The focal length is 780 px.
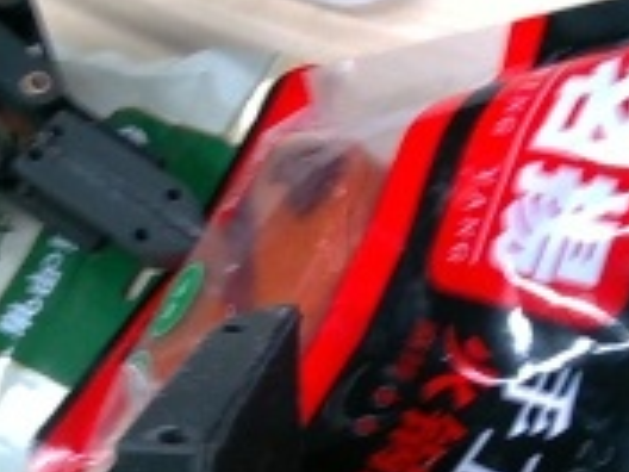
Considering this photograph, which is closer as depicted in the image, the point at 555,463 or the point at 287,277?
the point at 555,463

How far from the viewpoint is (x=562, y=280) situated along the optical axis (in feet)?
0.317

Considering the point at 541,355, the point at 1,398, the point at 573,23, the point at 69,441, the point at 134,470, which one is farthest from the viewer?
the point at 1,398

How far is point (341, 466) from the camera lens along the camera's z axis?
9.1 centimetres

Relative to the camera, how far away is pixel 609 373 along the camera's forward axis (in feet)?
0.287

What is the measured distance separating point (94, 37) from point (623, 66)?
21.6 centimetres

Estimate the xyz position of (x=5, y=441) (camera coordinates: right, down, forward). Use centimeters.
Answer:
(-7.2, 5.0, 19.5)

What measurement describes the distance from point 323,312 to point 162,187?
64 millimetres

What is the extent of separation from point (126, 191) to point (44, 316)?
0.162 feet

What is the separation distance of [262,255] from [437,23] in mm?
87

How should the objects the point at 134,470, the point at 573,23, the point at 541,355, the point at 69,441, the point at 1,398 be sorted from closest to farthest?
the point at 134,470, the point at 541,355, the point at 573,23, the point at 69,441, the point at 1,398

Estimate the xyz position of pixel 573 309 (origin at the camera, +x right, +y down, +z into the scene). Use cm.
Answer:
(3.3, 0.9, 9.4)

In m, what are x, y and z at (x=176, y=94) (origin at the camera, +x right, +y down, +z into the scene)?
(-0.036, -0.038, 0.225)

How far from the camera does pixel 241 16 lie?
0.246 m

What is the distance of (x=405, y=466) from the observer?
0.100 metres

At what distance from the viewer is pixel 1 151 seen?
175mm

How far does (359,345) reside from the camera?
0.119 metres

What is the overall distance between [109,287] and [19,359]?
0.093ft

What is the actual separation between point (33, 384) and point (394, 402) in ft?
0.396

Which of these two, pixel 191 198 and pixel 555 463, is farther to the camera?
pixel 191 198

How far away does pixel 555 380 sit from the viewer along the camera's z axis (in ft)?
0.300

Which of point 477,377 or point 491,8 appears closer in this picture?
point 477,377

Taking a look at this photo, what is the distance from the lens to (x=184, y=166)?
0.210 metres
